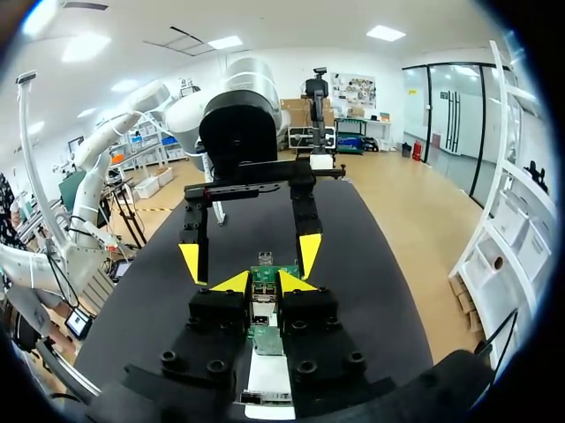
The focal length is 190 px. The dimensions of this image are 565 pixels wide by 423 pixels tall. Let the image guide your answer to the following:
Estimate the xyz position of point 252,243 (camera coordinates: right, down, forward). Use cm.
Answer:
(-4.5, 9.6, 45.8)

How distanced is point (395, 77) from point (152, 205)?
5.537 metres

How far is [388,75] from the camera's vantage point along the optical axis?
2801 millimetres

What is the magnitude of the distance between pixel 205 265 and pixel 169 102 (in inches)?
23.80

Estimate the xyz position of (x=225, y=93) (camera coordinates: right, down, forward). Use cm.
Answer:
(-3.8, -9.6, 13.7)

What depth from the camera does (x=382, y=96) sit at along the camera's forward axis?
311.4cm

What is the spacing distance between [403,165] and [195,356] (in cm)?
385.5

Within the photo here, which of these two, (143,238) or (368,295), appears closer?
(368,295)

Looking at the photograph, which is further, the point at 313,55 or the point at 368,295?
the point at 313,55

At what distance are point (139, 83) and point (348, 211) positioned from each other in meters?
5.404

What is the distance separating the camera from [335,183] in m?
0.708

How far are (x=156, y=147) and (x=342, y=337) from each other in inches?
164.77

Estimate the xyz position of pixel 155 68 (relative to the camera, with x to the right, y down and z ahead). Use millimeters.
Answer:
(-2641, -3173, 2805)

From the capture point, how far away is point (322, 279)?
0.341 metres

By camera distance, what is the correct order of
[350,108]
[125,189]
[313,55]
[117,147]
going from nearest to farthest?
[125,189] → [313,55] → [350,108] → [117,147]

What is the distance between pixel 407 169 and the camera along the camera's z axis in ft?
8.606

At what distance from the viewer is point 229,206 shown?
0.621 metres

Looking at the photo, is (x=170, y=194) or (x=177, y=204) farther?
(x=170, y=194)

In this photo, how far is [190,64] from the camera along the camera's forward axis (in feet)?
9.722

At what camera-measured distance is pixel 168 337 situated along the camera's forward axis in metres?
0.237

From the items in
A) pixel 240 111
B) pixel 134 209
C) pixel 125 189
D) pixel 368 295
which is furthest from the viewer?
pixel 125 189

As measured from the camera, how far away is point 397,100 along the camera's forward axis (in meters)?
3.099

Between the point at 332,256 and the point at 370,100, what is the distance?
426.5cm
